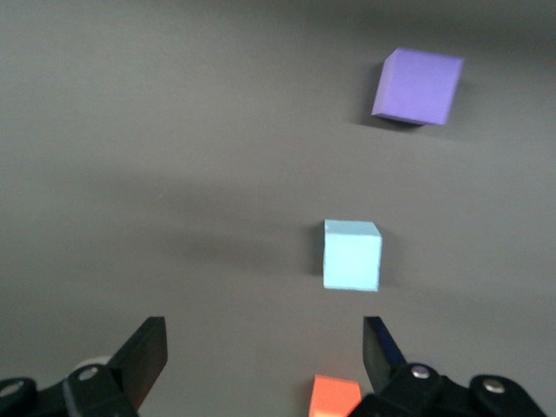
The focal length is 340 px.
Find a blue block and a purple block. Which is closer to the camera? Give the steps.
Blue block: at (352, 242), depth ≈ 36.0 cm
Purple block: at (418, 84), depth ≈ 32.1 cm
Comparison: 32.1 < 36.0
Answer: purple block
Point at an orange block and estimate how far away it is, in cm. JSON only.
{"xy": [334, 399], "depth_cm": 43.5}
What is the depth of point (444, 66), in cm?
31.4
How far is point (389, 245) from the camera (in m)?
0.416
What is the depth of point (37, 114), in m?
0.425
